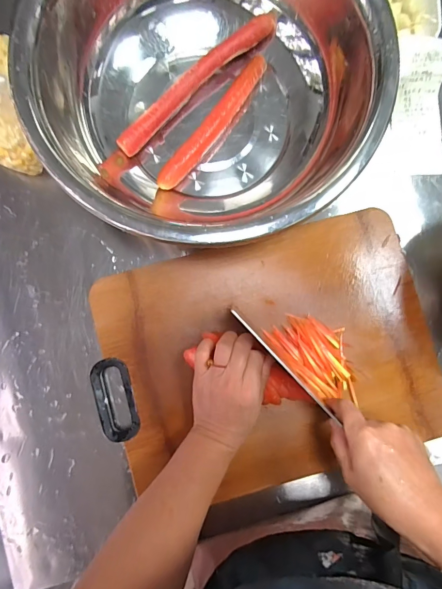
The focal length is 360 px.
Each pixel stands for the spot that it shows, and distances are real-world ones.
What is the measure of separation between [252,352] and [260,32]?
411 millimetres

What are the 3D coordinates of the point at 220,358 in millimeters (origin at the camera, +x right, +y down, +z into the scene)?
(-1, 69, 388)

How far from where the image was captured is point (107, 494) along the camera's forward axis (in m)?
0.450

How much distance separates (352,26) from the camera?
407 mm

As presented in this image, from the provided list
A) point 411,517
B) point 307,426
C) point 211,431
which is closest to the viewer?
point 411,517

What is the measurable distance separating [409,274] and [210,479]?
1.125 ft

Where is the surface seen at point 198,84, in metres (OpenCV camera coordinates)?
(-0.029, -0.279, 0.481)

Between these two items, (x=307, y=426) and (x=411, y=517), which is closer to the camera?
(x=411, y=517)

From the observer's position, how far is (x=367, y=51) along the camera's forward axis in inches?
15.54

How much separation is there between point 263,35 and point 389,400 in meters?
0.494

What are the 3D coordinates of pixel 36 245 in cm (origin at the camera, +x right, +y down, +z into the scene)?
(-23.7, -6.3, 46.6)

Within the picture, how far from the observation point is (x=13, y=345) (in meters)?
0.461

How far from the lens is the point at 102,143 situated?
1.437 ft

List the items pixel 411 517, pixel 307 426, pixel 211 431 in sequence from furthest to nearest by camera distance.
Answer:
pixel 307 426 → pixel 211 431 → pixel 411 517

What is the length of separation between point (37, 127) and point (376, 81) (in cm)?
35.4

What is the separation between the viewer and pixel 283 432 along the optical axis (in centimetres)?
44.1

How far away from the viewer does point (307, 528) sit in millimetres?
350

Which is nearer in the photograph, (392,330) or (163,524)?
(163,524)

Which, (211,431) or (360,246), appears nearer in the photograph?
(211,431)

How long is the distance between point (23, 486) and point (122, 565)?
23.6cm

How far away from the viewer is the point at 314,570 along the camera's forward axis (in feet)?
0.994

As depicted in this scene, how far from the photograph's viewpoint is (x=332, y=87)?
0.435 meters

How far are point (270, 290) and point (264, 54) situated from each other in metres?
0.321
